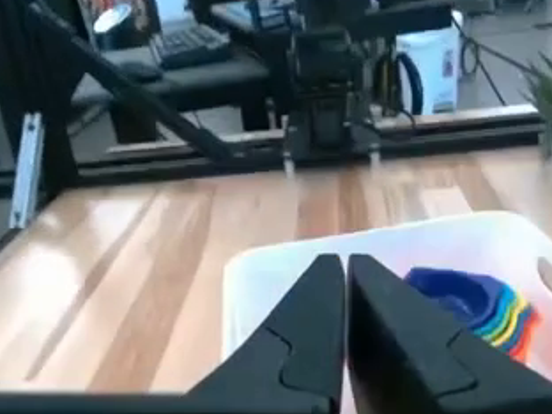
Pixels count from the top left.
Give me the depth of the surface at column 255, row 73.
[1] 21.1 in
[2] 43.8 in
2
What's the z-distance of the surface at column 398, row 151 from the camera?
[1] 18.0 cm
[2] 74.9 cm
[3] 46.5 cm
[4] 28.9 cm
2
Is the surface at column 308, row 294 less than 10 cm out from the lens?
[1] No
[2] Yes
2
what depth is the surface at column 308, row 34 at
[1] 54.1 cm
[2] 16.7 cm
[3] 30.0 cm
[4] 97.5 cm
1
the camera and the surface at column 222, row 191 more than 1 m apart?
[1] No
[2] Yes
1
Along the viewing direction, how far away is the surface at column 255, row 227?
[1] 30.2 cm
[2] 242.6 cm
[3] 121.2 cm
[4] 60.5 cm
4
